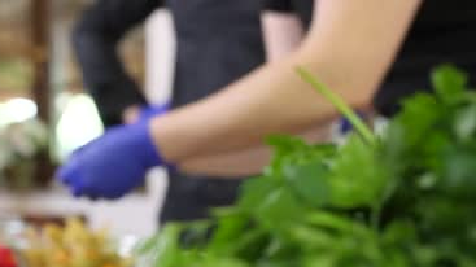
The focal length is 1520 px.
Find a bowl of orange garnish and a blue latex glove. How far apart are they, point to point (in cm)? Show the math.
Bowl of orange garnish: at (75, 261), depth ≈ 188.9 cm
Blue latex glove: at (112, 162), depth ≈ 186.6 cm
Gap across the image ≈ 13.0 cm
Depth gap = 188.9 - 186.6 = 2.3 cm
Total distance = √(gap across the image² + depth gap²) = √(13.0² + 2.3²) = 13.2 cm
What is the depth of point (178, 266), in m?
1.013
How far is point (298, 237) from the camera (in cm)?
97.7
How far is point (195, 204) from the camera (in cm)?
229.3
